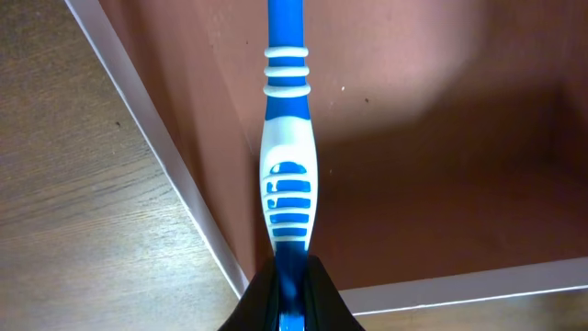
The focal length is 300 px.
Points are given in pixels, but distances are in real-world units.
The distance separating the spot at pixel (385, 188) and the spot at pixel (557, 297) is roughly 0.208 m.
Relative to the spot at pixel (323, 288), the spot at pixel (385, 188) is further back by 0.142 m.
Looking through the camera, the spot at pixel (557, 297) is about 0.268 m away.
